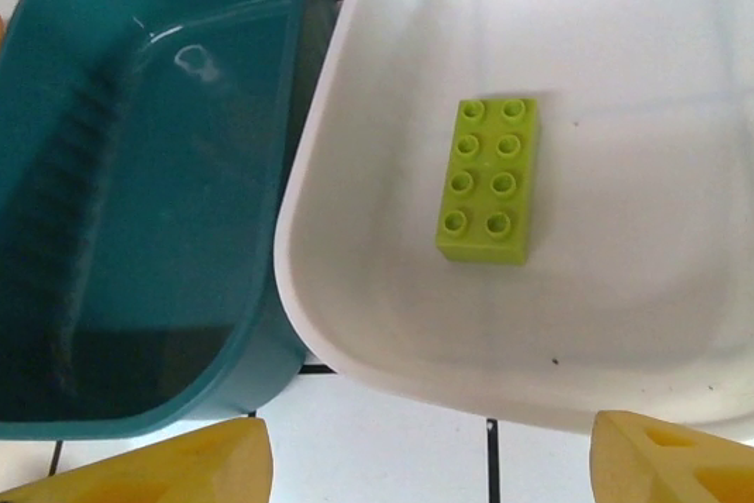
- the white tub located at x=684, y=33 L/R: right
- the white tub located at x=684, y=33 vertical misalignment, end effector frame (cm; positive means up): 4.7
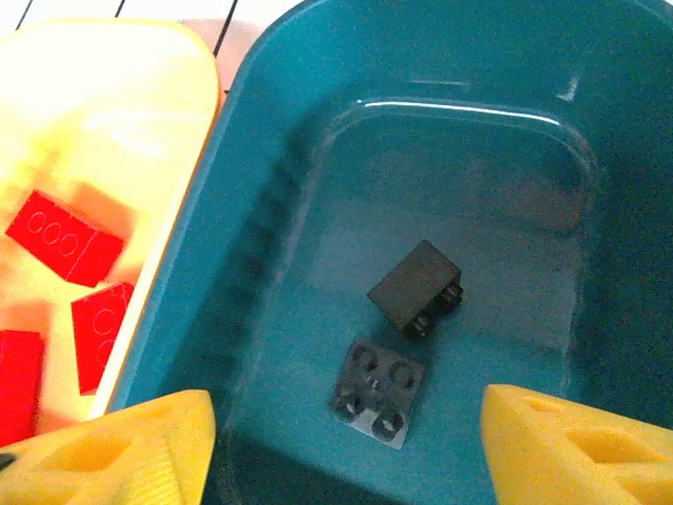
- the red slab located at x=22, y=347 L/R: left
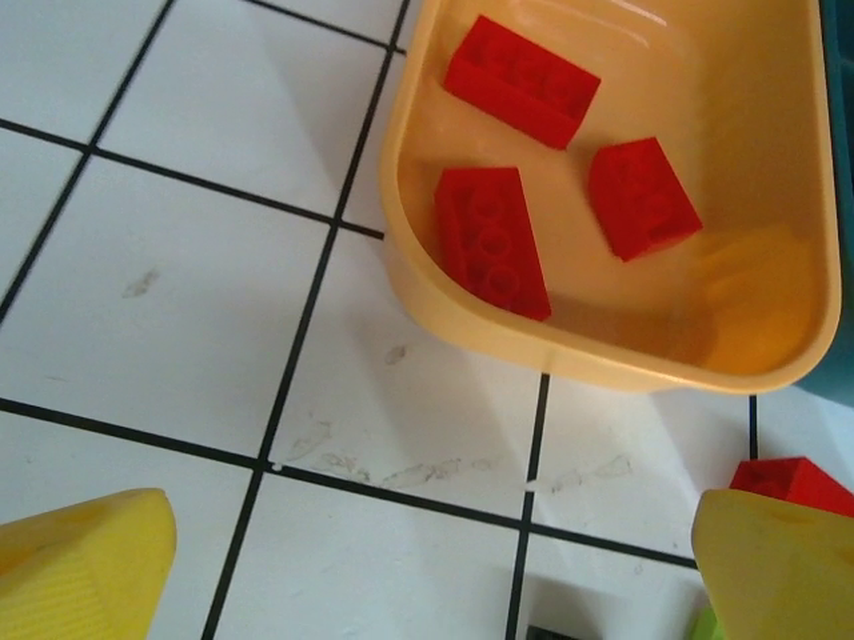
- the red cube located at x=505, y=74 L/R: right
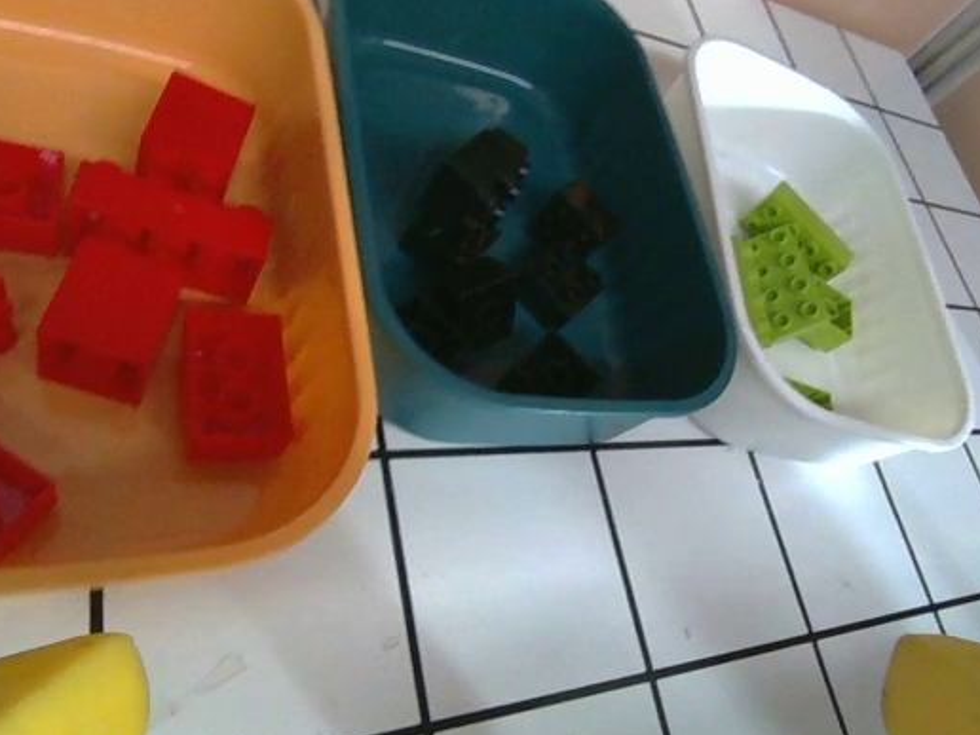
- the orange tub located at x=35, y=40 L/R: left
